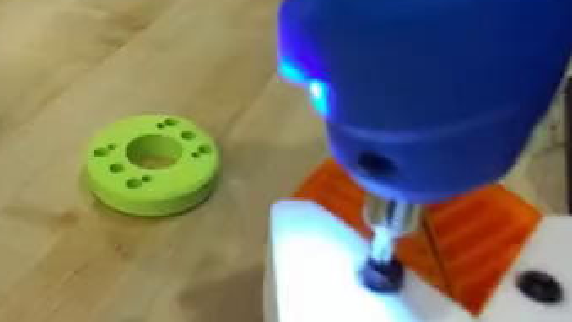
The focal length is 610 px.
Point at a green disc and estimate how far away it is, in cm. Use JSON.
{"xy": [154, 152], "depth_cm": 42.6}
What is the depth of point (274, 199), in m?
0.410
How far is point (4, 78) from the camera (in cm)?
50.2
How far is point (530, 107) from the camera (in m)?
0.109
